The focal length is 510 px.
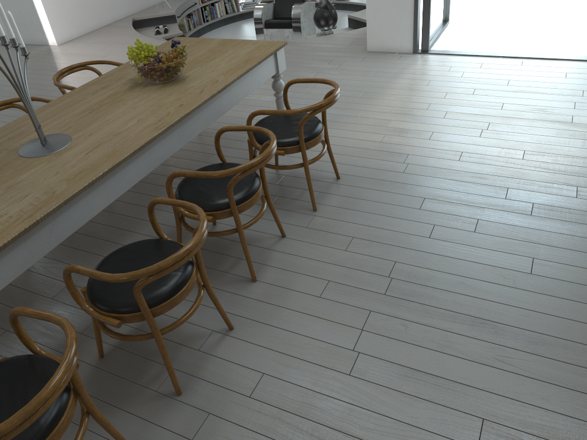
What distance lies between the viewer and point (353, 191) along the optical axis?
11.2 ft

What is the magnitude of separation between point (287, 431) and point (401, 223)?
1477mm

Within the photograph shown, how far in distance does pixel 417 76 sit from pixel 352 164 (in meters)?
1.77

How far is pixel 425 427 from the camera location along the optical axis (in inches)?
78.7

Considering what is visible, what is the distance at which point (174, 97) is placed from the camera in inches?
119

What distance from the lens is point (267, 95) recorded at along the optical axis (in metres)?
4.98

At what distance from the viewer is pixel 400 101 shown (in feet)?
14.9

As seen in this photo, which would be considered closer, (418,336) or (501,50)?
(418,336)

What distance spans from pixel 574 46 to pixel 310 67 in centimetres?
271

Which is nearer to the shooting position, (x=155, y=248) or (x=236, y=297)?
(x=155, y=248)

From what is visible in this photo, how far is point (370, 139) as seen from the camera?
158 inches

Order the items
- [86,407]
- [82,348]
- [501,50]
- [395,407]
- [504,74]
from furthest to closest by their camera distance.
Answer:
[501,50], [504,74], [82,348], [395,407], [86,407]

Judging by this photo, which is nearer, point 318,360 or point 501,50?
point 318,360

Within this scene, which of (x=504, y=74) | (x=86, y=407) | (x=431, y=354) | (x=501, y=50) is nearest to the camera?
(x=86, y=407)

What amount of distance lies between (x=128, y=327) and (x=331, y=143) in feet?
7.01

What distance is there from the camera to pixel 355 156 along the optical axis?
382cm

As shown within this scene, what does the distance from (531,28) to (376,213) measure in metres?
3.97

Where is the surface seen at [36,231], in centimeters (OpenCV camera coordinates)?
(-107, 11, 211)

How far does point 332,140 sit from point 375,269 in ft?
5.15

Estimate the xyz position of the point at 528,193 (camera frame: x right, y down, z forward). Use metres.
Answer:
(1.48, -0.07, 3.20)

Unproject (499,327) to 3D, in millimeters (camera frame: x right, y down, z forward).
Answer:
(956, 572, 2357)

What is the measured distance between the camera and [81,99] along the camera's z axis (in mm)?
3144

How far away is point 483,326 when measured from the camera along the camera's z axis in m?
2.37
